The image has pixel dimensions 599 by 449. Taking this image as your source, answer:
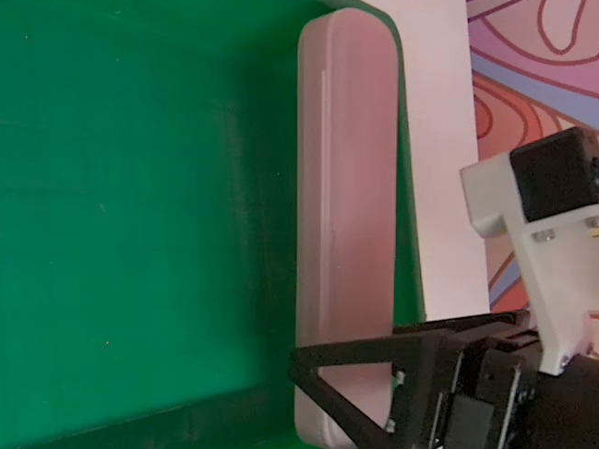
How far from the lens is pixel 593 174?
320mm

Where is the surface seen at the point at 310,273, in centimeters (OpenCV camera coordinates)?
(0.2, 2.5, 34.4)

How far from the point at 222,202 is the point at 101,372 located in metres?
0.128

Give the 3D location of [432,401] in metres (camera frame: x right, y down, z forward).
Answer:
(0.053, 0.073, 0.296)

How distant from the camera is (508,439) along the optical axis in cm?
29.3

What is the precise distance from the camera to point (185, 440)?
0.309 m

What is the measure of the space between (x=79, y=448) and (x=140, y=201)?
0.386 ft

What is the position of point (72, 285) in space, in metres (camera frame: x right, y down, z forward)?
(-0.098, 0.024, 0.259)

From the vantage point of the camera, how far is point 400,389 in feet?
0.997

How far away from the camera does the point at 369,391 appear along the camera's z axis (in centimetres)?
32.4

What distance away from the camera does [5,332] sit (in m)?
0.226

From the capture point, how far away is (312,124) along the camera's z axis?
0.355 meters

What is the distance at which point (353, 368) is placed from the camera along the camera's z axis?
0.324 metres

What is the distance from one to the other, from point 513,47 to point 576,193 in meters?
0.523

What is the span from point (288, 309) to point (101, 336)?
15.5cm

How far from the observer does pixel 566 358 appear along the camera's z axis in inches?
12.26
